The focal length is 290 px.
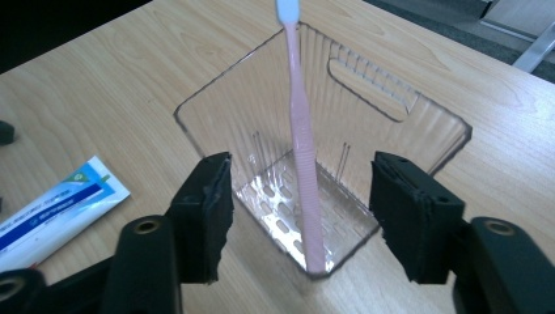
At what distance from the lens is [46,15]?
1.400 ft

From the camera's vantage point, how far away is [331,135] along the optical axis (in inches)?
7.95

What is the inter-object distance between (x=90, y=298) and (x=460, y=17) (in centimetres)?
163.8

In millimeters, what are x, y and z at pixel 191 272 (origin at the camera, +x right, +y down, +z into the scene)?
(-22, 30, 74)

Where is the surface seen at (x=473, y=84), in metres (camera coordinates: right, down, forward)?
(0.196, -0.072, 0.282)

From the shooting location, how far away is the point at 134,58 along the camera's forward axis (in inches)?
13.55

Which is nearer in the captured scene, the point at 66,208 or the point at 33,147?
the point at 66,208

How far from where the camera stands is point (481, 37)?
1203 mm

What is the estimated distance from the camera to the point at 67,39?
18.08 inches

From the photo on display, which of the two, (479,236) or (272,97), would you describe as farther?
(272,97)

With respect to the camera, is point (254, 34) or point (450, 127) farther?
point (254, 34)

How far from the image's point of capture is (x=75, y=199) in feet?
0.742

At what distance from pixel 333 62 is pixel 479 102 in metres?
0.197

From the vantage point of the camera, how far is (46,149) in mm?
278

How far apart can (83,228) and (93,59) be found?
0.758 ft

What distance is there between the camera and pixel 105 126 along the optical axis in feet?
0.944

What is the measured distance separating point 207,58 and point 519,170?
322 millimetres
